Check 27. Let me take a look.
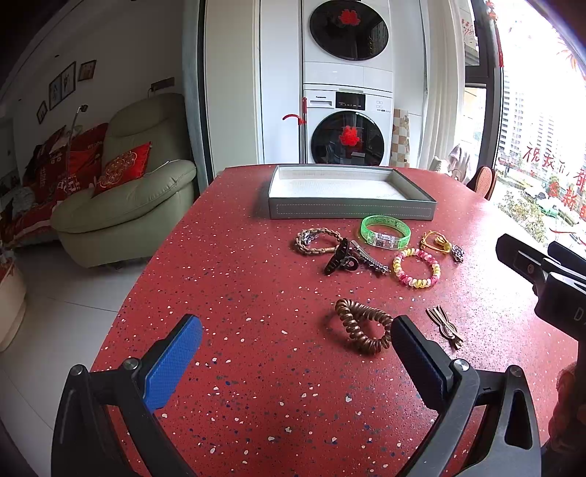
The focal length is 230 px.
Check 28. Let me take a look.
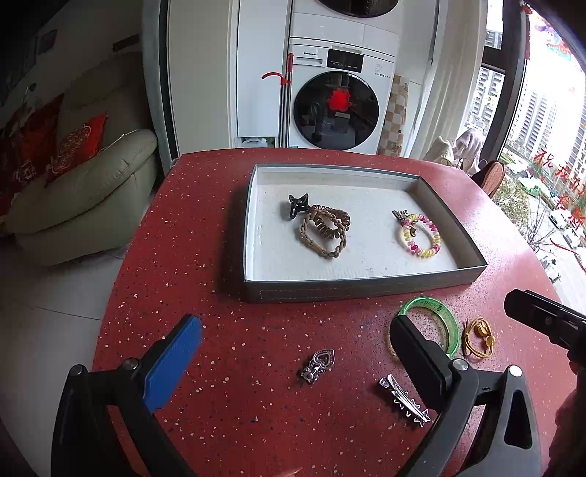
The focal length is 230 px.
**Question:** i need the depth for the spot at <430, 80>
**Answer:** 999 millimetres.

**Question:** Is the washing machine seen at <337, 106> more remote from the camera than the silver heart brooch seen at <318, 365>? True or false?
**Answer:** True.

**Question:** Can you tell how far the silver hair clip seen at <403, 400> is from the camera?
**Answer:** 140 millimetres.

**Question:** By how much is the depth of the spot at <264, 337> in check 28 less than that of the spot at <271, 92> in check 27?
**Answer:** 970 millimetres.

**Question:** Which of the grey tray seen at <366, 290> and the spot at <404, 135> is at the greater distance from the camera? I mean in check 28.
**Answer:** The spot at <404, 135>.

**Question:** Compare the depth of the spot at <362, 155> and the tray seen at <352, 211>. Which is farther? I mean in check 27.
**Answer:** The spot at <362, 155>.

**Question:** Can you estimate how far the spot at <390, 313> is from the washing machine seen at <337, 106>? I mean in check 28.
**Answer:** 1211 millimetres.

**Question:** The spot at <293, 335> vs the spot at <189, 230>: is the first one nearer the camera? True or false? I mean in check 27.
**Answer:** True.

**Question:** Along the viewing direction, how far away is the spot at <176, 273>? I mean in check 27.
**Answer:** 256 millimetres.

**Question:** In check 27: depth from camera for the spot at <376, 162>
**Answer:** 1399 millimetres.

